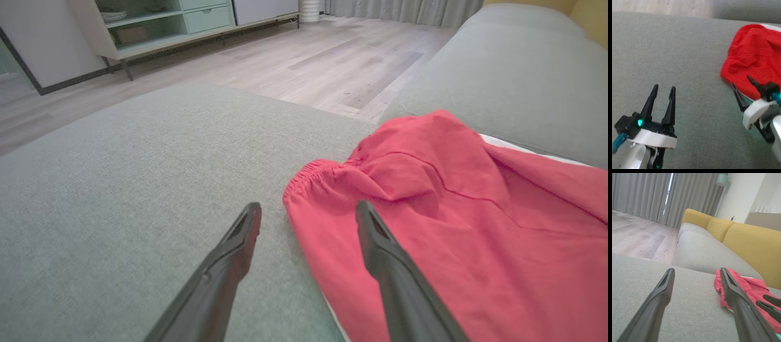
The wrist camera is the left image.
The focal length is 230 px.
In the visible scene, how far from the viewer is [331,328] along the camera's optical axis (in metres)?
0.133

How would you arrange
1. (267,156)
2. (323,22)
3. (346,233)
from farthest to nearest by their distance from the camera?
(323,22)
(267,156)
(346,233)

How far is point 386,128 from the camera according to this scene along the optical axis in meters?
0.199

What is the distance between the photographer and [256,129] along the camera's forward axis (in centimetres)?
30.5

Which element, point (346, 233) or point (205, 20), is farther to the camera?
point (205, 20)

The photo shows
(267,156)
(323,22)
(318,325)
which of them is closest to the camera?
(318,325)

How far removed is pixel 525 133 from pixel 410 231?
0.363 meters

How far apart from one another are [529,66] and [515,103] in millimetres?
242

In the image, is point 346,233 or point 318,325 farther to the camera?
point 346,233

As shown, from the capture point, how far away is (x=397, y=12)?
2.886 meters

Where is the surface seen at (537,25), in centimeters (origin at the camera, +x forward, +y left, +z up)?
(100.4, -107.4, 76.1)

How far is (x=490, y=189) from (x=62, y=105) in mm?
2006

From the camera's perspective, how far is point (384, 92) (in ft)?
4.295

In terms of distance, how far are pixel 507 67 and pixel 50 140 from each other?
880 mm

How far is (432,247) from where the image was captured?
148 millimetres

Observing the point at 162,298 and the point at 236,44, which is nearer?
the point at 162,298

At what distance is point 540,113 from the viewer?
14.82 inches

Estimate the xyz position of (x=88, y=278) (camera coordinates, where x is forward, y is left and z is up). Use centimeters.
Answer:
(16.5, 15.8, -6.5)

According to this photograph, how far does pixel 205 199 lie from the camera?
0.211 meters

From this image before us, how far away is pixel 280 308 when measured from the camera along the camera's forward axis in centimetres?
14.3

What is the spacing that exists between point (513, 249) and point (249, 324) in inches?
6.88

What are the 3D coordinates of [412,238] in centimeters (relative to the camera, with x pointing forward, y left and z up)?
(15.5, -7.2, -3.2)

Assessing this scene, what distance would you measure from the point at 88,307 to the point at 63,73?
2.116 metres
